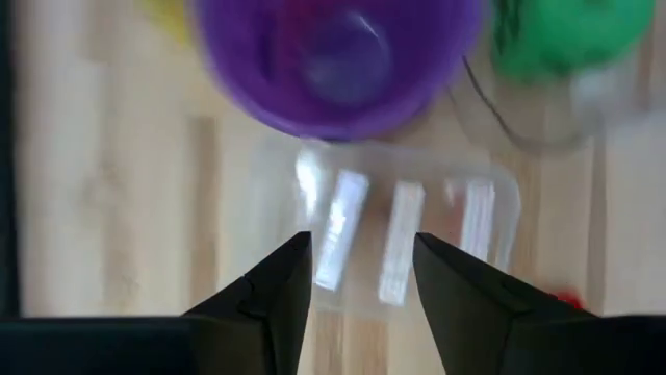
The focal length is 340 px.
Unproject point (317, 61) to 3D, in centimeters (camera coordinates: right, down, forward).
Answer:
(-1.6, -11.8, 30.9)

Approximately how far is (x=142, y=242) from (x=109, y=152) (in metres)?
0.099

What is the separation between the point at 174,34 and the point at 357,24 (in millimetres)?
182

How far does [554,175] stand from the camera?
302 mm

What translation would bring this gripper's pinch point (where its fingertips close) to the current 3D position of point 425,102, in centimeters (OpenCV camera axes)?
(3.9, -6.7, 7.5)

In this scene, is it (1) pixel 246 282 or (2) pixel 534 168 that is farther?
(2) pixel 534 168

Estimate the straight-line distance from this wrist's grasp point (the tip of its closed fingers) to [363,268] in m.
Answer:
0.226

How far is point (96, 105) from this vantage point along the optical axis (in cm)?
34.7

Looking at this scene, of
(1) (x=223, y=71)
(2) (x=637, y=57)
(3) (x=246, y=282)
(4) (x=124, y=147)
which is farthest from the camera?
(4) (x=124, y=147)

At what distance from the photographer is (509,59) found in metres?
0.280

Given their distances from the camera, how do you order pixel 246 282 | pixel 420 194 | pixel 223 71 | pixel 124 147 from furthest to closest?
pixel 124 147 > pixel 420 194 > pixel 223 71 > pixel 246 282

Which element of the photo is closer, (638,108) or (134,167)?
(638,108)

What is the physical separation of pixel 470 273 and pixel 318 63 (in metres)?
0.274

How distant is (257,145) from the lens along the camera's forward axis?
0.331 m

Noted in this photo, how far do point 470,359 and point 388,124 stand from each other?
0.138 meters

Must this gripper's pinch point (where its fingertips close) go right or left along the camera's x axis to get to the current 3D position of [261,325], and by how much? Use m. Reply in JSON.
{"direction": "left", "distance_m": 0.022}

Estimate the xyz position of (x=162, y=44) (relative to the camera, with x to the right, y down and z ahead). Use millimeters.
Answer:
(-172, -147, 335)

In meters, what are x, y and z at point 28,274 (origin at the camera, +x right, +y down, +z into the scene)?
(-0.338, 0.092, 0.368)

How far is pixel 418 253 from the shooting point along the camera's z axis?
0.328ft

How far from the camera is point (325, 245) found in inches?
10.13

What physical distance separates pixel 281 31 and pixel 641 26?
257 millimetres

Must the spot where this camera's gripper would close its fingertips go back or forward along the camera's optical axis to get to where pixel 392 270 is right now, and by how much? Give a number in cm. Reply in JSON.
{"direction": "forward", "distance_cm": 14.5}

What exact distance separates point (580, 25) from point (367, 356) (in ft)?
1.062

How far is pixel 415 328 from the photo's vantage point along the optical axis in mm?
326

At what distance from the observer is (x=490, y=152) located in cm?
30.7

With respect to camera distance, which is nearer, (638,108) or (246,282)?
(246,282)

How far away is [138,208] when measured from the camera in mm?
349
